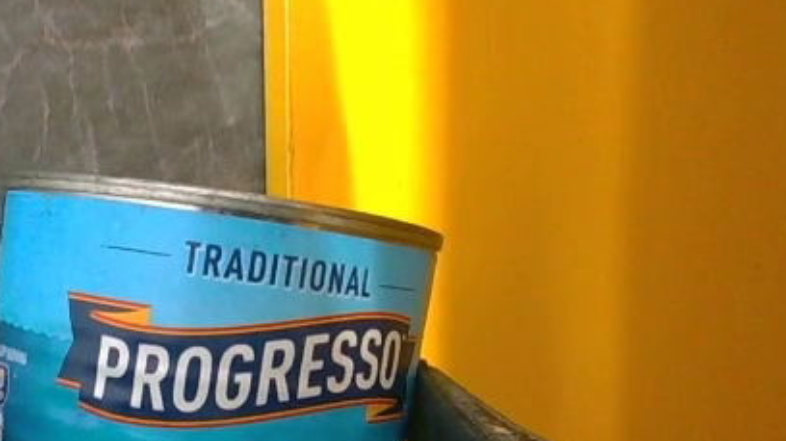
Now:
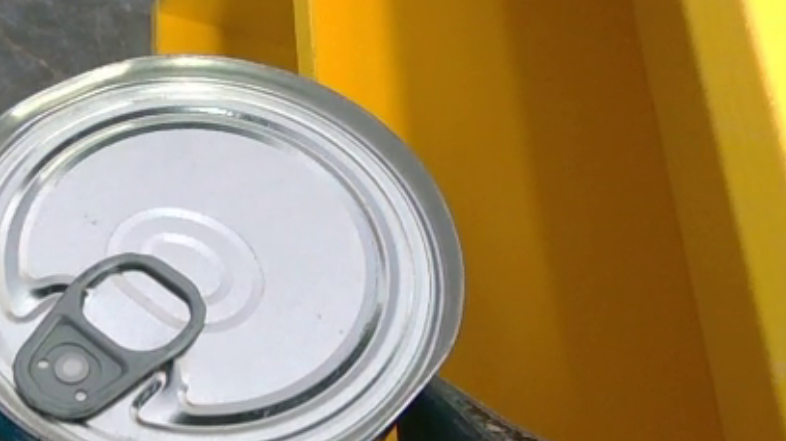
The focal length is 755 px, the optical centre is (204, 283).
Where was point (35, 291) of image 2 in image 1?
out of view
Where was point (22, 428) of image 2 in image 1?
moved
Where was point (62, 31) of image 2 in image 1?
out of view
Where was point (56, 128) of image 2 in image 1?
moved
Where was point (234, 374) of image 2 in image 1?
out of view
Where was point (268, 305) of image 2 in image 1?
out of view
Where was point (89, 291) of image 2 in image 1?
out of view
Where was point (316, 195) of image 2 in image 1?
out of view
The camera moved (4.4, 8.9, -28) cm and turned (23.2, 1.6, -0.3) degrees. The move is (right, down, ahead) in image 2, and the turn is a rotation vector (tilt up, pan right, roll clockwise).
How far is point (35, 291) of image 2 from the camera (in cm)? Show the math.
In image 1: out of view, so can't triangulate
Depth ≈ 10.3 cm
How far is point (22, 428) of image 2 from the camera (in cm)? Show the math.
In image 1: it moved, so can't triangulate
Depth ≈ 9.7 cm
